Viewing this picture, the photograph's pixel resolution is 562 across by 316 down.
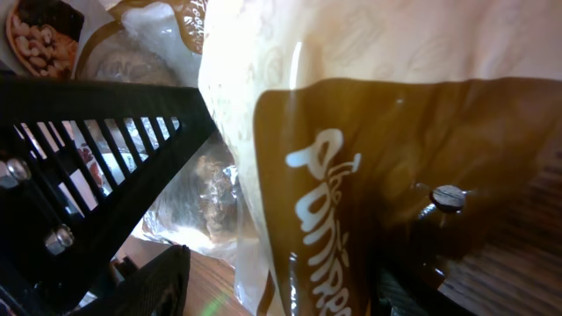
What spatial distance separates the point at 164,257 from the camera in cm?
8.0

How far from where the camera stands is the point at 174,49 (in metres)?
0.123

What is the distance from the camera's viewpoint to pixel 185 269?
0.303 ft

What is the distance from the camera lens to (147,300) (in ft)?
0.218

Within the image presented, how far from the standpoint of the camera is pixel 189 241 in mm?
129

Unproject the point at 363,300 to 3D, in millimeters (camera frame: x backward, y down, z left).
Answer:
(-89, 45, -27)

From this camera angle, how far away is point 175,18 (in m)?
0.115

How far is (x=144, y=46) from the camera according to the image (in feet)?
0.430

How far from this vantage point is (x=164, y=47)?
12.6 centimetres

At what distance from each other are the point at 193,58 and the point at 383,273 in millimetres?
105

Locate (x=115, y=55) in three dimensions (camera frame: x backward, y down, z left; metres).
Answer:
(-0.130, -0.047, 0.075)

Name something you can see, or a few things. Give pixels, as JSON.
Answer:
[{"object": "bag", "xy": [351, 132]}]

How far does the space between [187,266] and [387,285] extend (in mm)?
63
